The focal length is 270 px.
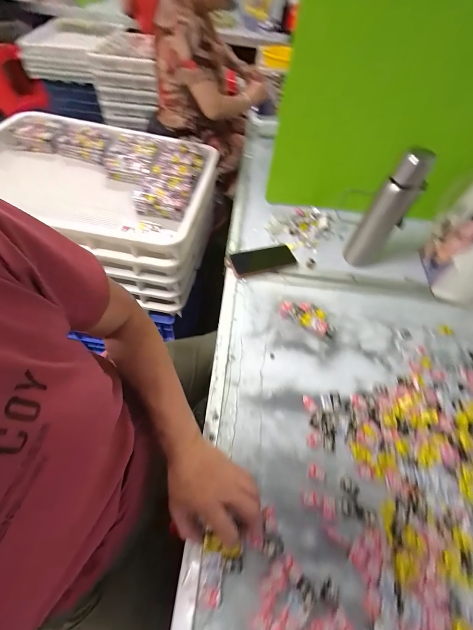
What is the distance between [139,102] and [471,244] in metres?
1.453

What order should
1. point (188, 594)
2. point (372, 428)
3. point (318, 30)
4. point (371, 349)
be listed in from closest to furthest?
1. point (318, 30)
2. point (188, 594)
3. point (372, 428)
4. point (371, 349)

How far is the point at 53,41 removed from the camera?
1481mm

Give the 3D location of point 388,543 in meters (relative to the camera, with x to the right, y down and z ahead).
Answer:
(0.209, 0.313, 0.386)

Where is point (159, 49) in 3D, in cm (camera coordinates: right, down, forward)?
(-23.1, -80.6, 77.4)

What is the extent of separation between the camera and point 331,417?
0.479 metres

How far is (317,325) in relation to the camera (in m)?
0.565

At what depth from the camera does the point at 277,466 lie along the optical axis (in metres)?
0.441

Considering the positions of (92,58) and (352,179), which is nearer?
(352,179)

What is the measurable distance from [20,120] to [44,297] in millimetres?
900

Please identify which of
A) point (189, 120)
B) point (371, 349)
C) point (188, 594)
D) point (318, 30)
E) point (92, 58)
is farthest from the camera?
point (92, 58)

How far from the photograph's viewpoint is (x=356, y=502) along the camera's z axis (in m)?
0.413

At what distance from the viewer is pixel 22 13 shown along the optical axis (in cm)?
159.6

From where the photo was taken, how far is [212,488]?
0.359 m

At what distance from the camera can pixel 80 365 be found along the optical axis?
25.8cm

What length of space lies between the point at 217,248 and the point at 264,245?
844mm

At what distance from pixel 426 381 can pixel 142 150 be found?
92.9 cm

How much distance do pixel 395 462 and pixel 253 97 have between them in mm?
1267

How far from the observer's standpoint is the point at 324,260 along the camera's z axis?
0.700 m

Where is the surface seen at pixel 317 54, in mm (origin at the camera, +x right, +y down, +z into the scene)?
(73, -238, 231)

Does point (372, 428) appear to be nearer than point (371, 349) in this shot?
Yes

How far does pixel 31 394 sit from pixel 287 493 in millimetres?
375

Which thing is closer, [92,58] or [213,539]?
[213,539]
